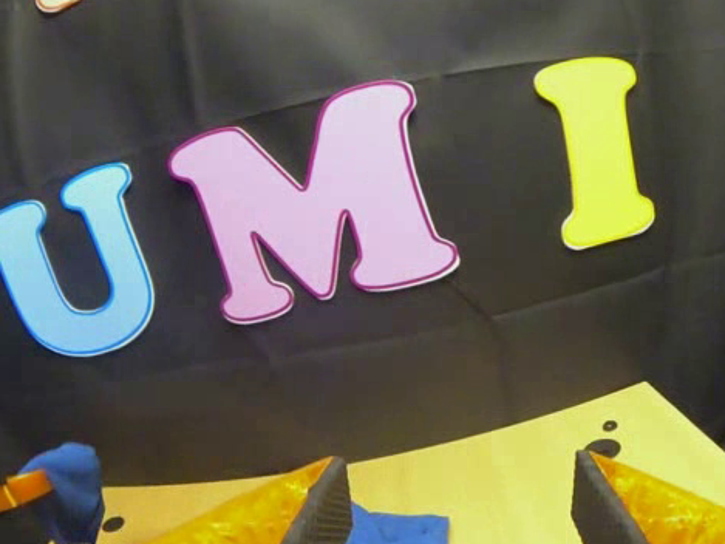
- Roughly how far is the table seen at (521, 524) from the surface at (430, 30) in the actual scene? Report lengths in inches. Reply in plain English.
- Best guess: 29.4 inches.
- Please compare the surface at (401, 405) and the table seen at (521, 524) and say which is nearer to the camera. Reply in plain English.
- the table seen at (521, 524)
- Is the surface at (248, 135) or is the surface at (716, 486) the farther one from the camera? Reply in plain English.
- The surface at (248, 135) is farther.
- Say which is more distant from the camera: the surface at (430, 30) or the surface at (387, 348). Reply in plain English.
- The surface at (387, 348) is further away.
- From this vantage point, how far off is the surface at (50, 144)? Report lengths in inches. Reply in plain English.
- The depth is 25.9 inches.
- Looking at this photo, what's the depth of the surface at (217, 163)? Report lengths in inches. Reply in plain English.
- It's roughly 25.9 inches from the lens.
